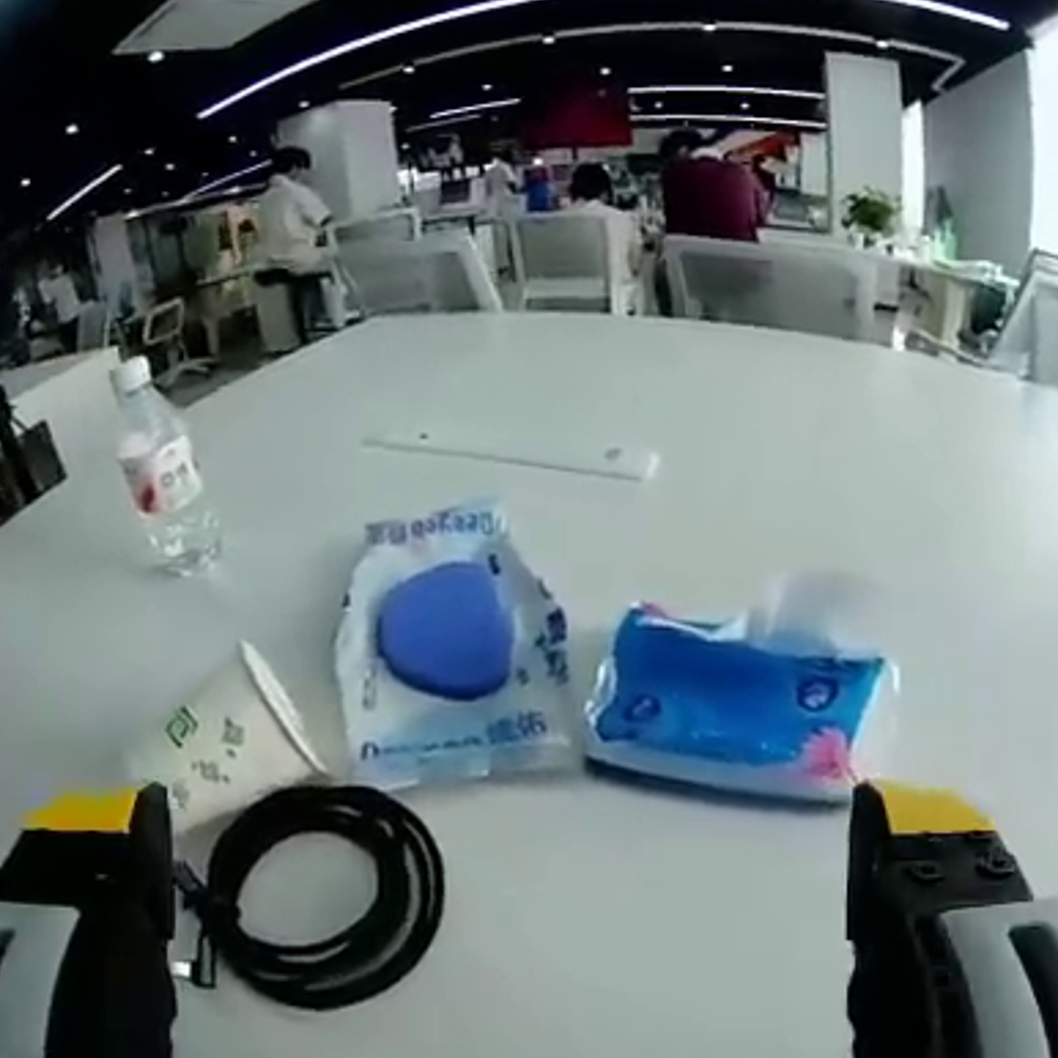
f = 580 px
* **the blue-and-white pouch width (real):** 0.136 meters
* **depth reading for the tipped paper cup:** 0.227 meters
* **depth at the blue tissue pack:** 0.254 meters
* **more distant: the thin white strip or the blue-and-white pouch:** The thin white strip
